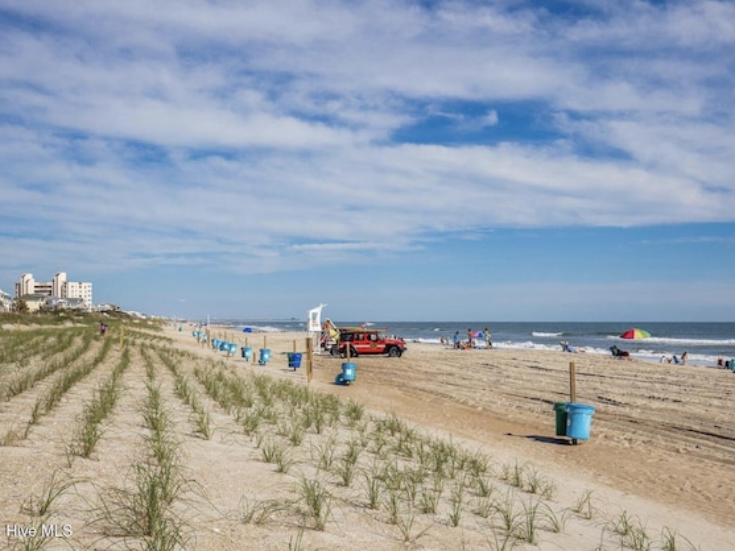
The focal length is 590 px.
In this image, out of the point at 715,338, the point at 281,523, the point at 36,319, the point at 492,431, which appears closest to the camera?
the point at 281,523

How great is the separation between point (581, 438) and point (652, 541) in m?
5.36

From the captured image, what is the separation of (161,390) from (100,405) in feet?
10.6

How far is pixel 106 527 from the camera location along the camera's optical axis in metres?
4.27

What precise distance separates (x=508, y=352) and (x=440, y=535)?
35.3 m

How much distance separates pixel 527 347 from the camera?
51.9 m

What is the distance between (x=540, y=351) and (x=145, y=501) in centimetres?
3941

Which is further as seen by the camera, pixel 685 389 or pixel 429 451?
pixel 685 389

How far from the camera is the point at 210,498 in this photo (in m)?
5.22

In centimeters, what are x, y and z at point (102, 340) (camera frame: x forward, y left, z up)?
(2947, 1308, -323)

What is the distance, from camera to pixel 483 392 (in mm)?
18525

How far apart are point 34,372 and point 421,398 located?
974 centimetres

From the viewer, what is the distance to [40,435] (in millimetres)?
6580

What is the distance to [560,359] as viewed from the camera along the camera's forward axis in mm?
33594

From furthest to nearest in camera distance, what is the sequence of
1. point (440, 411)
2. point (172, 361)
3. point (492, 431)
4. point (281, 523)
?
point (172, 361), point (440, 411), point (492, 431), point (281, 523)

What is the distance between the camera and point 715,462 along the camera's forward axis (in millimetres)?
9817

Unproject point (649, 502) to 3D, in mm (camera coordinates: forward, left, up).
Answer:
(7263, -3474, -2802)

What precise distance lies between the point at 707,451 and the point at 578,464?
304 centimetres

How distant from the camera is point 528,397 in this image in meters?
17.3

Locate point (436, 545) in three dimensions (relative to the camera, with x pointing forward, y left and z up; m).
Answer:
(4.73, -0.55, -2.15)

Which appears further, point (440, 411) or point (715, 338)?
point (715, 338)

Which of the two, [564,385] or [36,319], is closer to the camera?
[564,385]

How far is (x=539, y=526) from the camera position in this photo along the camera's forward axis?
5.48 m
